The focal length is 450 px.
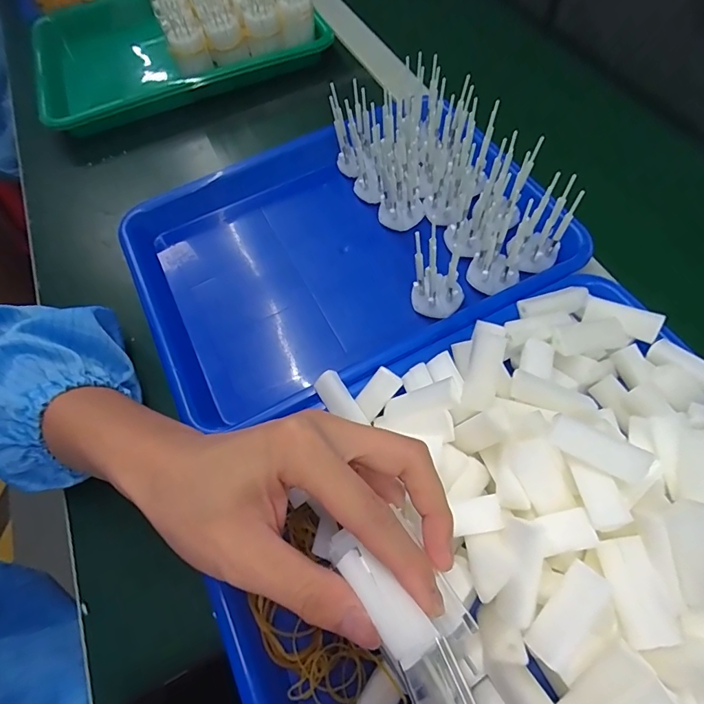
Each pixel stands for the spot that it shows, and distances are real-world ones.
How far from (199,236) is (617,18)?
4.851ft

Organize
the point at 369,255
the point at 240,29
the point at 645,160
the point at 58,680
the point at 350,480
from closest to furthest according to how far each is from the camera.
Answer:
the point at 350,480 → the point at 58,680 → the point at 369,255 → the point at 240,29 → the point at 645,160

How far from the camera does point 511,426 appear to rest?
0.24 meters

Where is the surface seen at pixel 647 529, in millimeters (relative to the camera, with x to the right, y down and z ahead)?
(140, 84, 211)

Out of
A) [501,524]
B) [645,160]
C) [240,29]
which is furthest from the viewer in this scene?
[645,160]

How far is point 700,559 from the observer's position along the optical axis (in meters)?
0.20

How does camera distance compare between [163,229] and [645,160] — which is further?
[645,160]

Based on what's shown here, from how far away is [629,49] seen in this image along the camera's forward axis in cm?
123.4

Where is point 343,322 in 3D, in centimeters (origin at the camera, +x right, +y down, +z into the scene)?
(-0.7, -2.4, 35.9)

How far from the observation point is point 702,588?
20.4cm

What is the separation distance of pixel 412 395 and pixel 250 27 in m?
0.46

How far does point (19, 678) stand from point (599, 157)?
1.14 metres

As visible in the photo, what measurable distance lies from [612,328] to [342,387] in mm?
184

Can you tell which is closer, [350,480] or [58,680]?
[350,480]

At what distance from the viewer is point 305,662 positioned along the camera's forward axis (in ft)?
0.79

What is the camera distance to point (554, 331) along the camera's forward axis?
29.4 centimetres

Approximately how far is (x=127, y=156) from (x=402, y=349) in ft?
1.30

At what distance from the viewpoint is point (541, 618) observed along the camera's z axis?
20.5cm

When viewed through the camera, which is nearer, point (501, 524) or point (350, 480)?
point (350, 480)

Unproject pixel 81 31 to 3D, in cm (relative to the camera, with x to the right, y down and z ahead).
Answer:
(-36.9, -43.7, 60.8)

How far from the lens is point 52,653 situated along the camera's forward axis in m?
0.27

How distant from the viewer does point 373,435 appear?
20.4cm

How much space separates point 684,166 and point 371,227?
101.3cm
